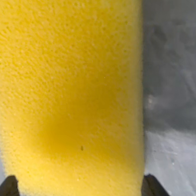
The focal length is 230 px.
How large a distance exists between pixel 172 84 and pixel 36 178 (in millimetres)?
73

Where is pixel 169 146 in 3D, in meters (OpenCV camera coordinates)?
(0.035, 0.021, 0.122)

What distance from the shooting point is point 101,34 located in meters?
0.073

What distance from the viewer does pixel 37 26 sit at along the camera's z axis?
76mm

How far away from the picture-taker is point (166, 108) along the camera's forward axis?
11.2 cm

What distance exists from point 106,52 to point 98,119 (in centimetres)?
2.5

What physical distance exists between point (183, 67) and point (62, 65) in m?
0.052

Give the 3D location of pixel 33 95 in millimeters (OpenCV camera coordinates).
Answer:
(-26, -1, 90)

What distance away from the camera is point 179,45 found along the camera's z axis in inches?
3.78

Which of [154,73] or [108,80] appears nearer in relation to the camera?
[108,80]

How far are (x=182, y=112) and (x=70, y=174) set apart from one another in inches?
2.21

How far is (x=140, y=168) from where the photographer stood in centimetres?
9.8

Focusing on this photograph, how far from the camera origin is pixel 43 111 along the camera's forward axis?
93 millimetres

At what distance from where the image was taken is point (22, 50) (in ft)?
0.269

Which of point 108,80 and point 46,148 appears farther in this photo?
point 46,148

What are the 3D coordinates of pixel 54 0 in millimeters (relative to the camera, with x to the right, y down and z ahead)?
(-15, -30, 71)

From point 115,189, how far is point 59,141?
0.029m

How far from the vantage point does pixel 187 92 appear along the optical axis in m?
0.105

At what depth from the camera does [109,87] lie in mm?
81
